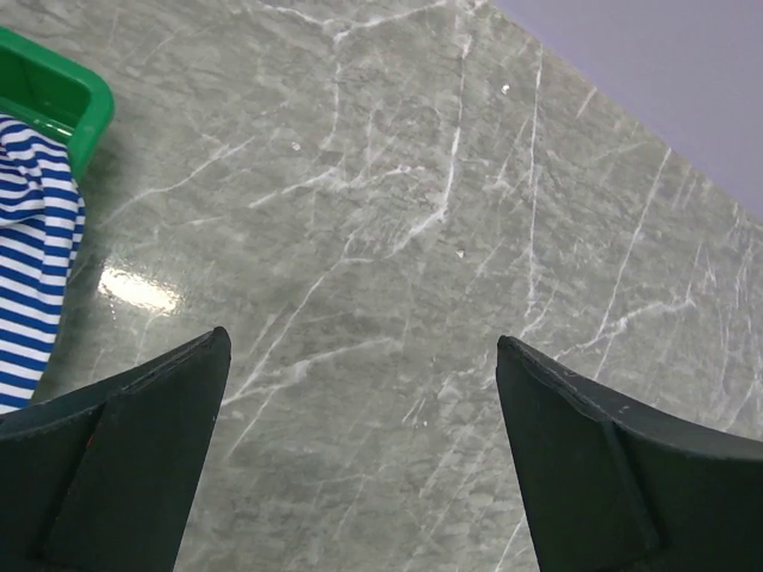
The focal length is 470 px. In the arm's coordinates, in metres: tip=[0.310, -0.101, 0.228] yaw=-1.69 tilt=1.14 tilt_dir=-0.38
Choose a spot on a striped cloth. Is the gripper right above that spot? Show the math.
Striped cloth: at (41, 201)
Spot straight below the gripper: (228, 363)
Error right in the image ≈ -0.112 m
Error up in the image ≈ 0.074 m
Image right, in the arm's axes = (cos(yaw), sin(yaw)) = (cos(-1.69), sin(-1.69)) = (-0.119, -0.993)
Image up, in the arm's axes = (-sin(yaw), cos(yaw)) = (0.993, -0.119)
Move = error right × image right + error up × image up = -0.112 × (-0.119, -0.993) + 0.074 × (0.993, -0.119) = (0.087, 0.102) m
Goal = tip + move = (0.310, -0.101) + (0.087, 0.102) = (0.397, 0.001) m
Length of the move = √(0.087² + 0.102²) = 0.134 m
Lined up (within 0.02 m)? 0.134 ≥ 0.02, so no
